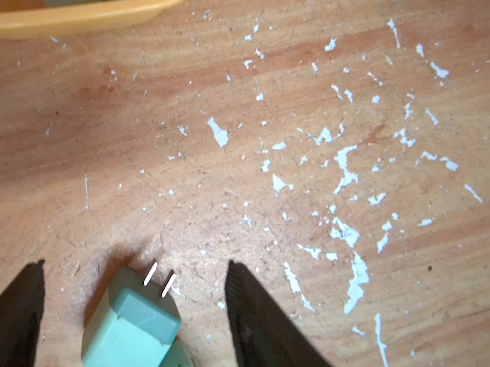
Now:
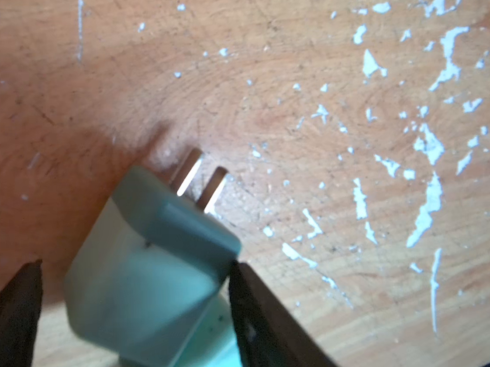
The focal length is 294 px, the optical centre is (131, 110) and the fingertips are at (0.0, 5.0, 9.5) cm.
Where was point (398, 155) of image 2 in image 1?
[318, 242]
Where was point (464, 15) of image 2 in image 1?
[351, 138]
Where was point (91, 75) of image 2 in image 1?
[94, 217]
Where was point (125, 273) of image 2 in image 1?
[112, 334]
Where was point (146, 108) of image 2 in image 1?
[127, 231]
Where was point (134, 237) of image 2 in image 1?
[115, 313]
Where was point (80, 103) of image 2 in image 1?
[89, 233]
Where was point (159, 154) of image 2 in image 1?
[138, 258]
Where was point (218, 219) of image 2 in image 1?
[181, 298]
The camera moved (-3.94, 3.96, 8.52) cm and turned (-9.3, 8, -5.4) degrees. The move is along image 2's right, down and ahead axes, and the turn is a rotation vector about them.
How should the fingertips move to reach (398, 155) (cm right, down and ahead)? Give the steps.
Match in image 1: (318, 242)
Lens distortion: small
Corrected for the turn = (318, 242) rotated by (9.3, -8, 5.4) degrees = (247, 194)
Shift in x = 247 - 398 = -151 px
Pixels from centre = 247 - 131 = 116 px
Depth = (focal length × move right - pixels from centre × move ahead) / shift = (294 × (-3.94) - 116 × 8.52) / (-151) = (-1158.36 - 988.32) / (-151) = -2146.68 / (-151) = 14.2 cm
Right of the camera ≈ 12.9 cm
Down from the camera ≈ 2.0 cm
Offset = (right, down, depth) - fingertips = (12.9, 2.0, 14.2) - (0.0, 5.0, 9.5) = (12.9, -3.0, 4.7) cm
If I closed now, would that point be between the fingertips? no
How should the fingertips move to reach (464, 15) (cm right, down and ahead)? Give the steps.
Match in image 1: (351, 138)
Lens distortion: small
Corrected for the turn = (351, 138) rotated by (9.3, -8, 5.4) degrees = (290, 107)
Shift in x = 290 - 464 = -174 px
Pixels from centre = 290 - 131 = 159 px
Depth = (focal length × move right - pixels from centre × move ahead) / shift = (294 × (-3.94) - 159 × 8.52) / (-174) = (-1158.36 - 1354.68) / (-174) = -2513.04 / (-174) = 14.4 cm
Right of the camera ≈ 16.4 cm
Down from the camera ≈ -4.4 cm
Offset = (right, down, depth) - fingertips = (16.4, -4.4, 14.4) - (0.0, 5.0, 9.5) = (16.4, -9.4, 4.9) cm
If I closed now, would that point be between the fingertips? no
